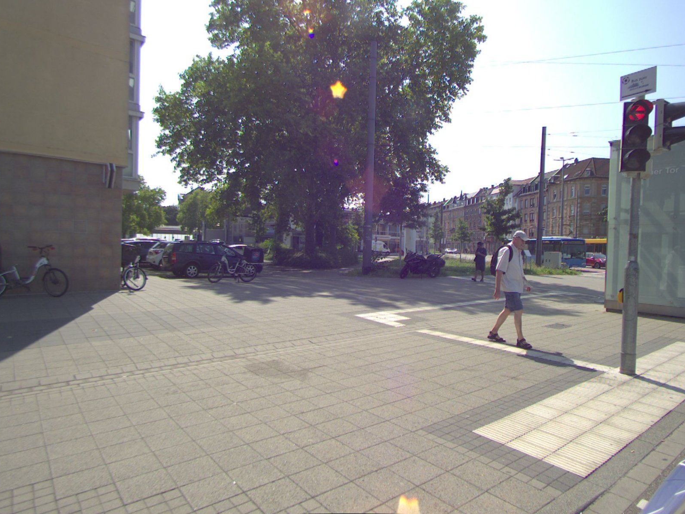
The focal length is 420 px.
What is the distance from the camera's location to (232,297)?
1074 cm

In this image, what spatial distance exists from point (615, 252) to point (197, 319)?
33.0 feet

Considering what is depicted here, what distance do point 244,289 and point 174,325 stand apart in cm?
485

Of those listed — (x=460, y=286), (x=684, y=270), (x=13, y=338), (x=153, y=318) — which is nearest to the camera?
(x=13, y=338)

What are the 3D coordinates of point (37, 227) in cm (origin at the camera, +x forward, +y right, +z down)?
(1053, -745, -69)

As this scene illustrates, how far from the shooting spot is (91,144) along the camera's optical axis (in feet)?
36.3

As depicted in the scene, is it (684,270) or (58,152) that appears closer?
(684,270)

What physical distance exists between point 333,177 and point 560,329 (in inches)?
609

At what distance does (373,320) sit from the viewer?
28.0ft

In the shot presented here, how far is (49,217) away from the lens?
10692mm

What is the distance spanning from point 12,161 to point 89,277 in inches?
123

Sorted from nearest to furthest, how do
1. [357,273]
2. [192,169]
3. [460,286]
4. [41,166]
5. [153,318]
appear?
[153,318] → [41,166] → [460,286] → [357,273] → [192,169]

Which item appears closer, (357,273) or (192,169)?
(357,273)

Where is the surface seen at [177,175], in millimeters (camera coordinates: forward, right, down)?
(30015, -11556, -5483)

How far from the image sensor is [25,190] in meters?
10.4

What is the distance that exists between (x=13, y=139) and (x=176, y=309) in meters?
5.72

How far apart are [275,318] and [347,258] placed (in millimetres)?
23831

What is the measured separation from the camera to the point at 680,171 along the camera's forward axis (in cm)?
964

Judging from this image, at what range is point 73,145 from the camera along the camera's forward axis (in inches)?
427

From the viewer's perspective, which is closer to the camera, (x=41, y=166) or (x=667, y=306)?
(x=667, y=306)

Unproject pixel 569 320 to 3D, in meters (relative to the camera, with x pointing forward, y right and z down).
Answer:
(9.02, 4.86, 1.31)

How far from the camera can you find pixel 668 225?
32.2 ft

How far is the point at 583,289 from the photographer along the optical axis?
52.6 feet
